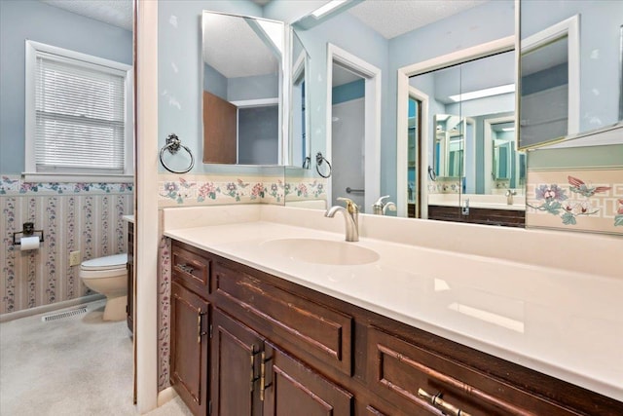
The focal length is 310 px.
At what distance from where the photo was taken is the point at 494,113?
1027mm

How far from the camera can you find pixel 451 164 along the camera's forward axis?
3.78 feet

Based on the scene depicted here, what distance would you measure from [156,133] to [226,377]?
44.0 inches

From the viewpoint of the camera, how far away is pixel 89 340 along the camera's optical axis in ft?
6.87

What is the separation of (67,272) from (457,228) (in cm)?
303

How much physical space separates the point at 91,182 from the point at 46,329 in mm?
1201

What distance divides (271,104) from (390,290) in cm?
147

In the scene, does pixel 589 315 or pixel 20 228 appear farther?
pixel 20 228

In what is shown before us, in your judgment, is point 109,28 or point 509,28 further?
point 109,28

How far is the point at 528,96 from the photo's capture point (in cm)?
85

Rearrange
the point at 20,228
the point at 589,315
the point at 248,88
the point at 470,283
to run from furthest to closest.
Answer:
the point at 20,228 → the point at 248,88 → the point at 470,283 → the point at 589,315

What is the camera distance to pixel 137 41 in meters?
1.42

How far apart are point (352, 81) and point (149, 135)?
99 centimetres

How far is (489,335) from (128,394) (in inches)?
71.2

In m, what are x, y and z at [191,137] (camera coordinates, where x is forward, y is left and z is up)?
(1.63, 0.63, 0.37)

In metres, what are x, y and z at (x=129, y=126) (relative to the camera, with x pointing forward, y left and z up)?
(2.92, 1.72, 0.77)

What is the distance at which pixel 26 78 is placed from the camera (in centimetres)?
238

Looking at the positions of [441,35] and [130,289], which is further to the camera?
[130,289]

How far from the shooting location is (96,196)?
108 inches

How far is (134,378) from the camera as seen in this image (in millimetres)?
1500

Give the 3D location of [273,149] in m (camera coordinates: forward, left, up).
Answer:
(1.84, 0.23, 0.35)

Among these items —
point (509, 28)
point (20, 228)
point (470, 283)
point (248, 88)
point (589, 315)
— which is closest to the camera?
point (589, 315)

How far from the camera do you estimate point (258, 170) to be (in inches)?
76.9
